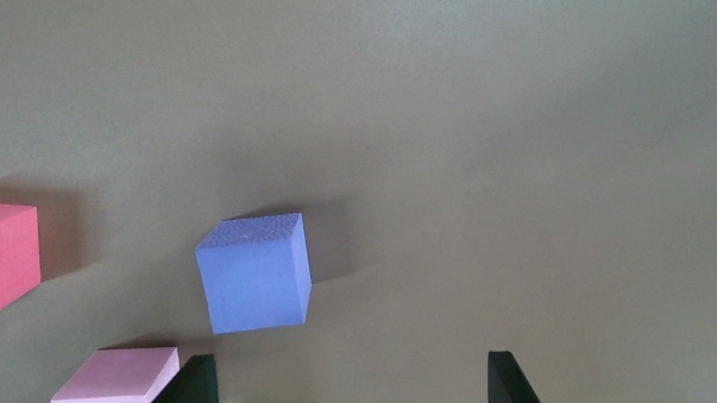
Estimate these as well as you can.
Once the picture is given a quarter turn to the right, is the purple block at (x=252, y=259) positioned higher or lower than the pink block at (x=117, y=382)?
lower
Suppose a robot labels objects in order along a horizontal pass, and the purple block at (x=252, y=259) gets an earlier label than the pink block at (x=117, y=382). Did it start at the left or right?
right
